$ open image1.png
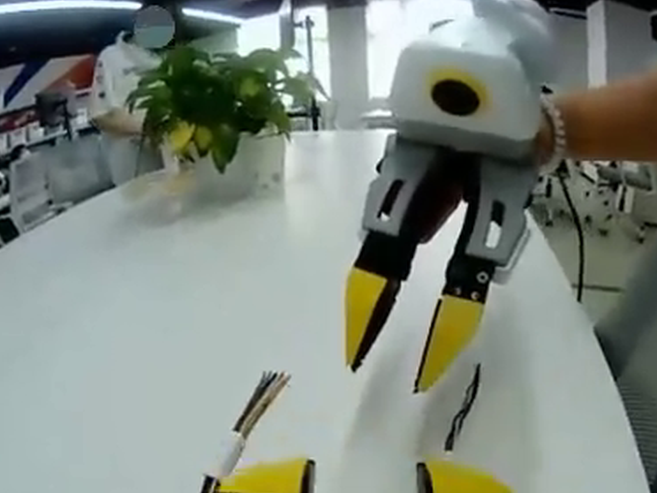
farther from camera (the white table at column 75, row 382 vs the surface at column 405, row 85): the white table at column 75, row 382
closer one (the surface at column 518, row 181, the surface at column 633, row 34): the surface at column 518, row 181
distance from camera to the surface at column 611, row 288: 163.6cm
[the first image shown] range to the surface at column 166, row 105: 59.3cm
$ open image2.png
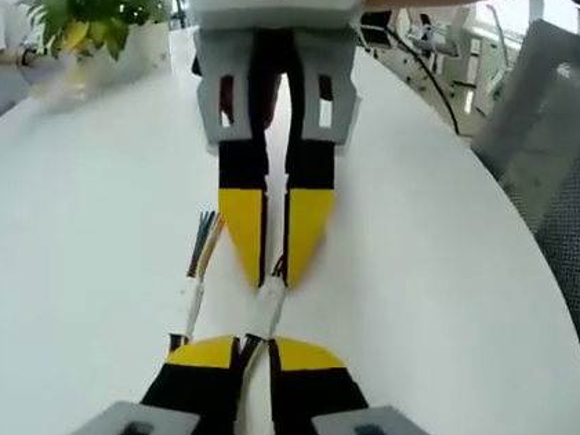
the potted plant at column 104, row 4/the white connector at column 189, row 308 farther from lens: the potted plant
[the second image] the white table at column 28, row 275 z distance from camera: 15.2cm
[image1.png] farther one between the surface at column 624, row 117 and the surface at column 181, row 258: the surface at column 181, row 258
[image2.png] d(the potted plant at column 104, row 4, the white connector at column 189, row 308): 57.9cm
